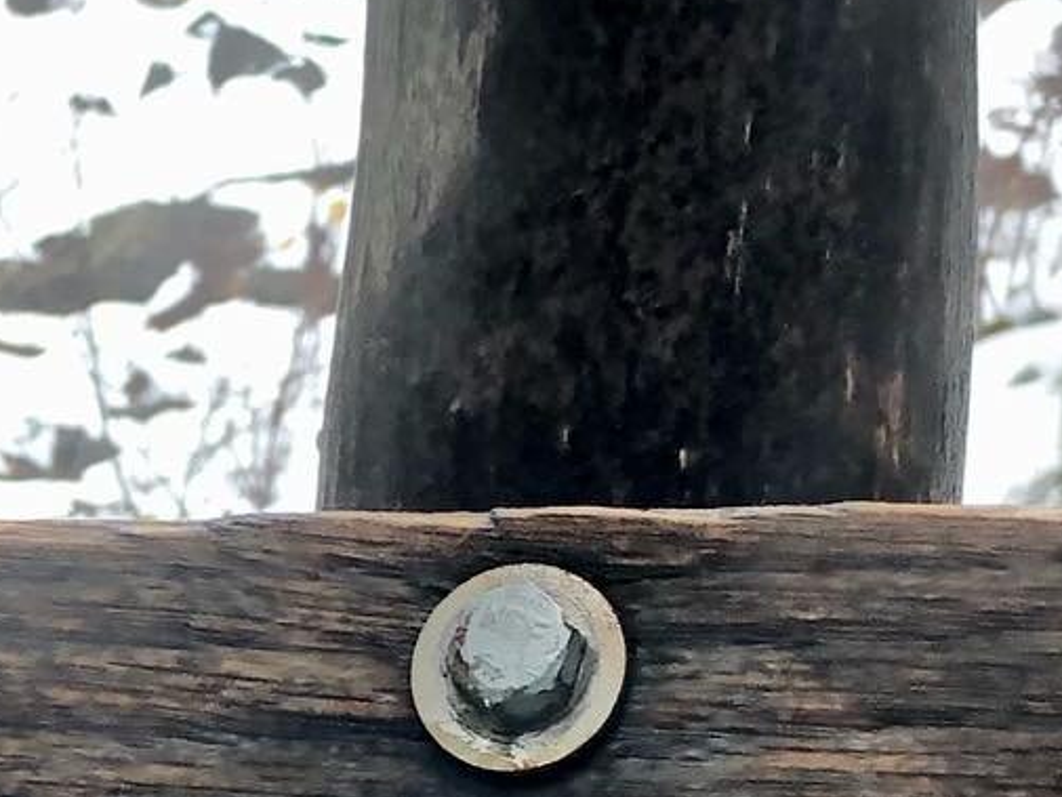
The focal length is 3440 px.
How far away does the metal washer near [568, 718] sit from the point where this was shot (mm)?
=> I'd say 388 mm.
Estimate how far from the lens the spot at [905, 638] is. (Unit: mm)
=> Its depth is about 385 mm.
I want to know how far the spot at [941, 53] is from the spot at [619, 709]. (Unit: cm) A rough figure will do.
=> Looks like 12 cm.
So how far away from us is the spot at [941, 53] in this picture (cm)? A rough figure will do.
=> Roughly 45 cm from the viewpoint.
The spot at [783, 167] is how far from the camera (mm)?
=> Its depth is about 443 mm.
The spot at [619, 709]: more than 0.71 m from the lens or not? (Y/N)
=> N
